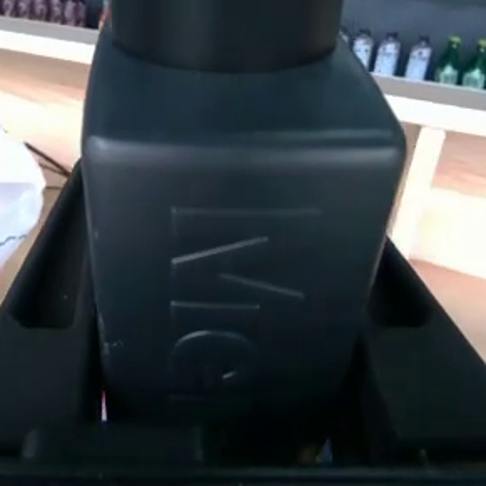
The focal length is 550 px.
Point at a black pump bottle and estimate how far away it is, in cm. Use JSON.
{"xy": [244, 132], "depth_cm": 6.0}
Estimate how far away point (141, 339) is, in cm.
7.3
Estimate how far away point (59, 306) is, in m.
0.09
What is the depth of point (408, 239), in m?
0.49
